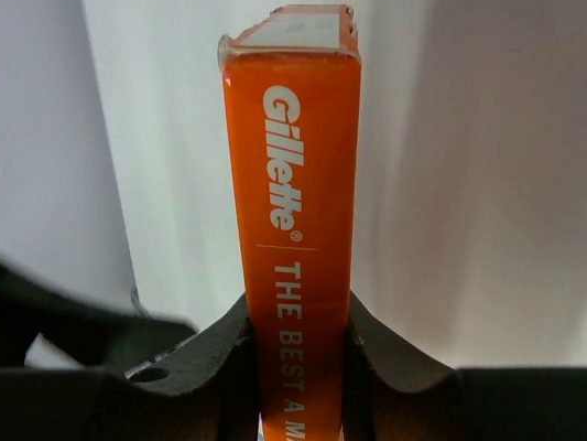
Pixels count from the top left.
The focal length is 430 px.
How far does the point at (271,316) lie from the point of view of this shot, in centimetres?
The depth is 9.7 cm.
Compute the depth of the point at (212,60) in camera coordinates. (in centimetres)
Maybe 34.6 cm.
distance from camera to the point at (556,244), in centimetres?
Maybe 15.7 cm.
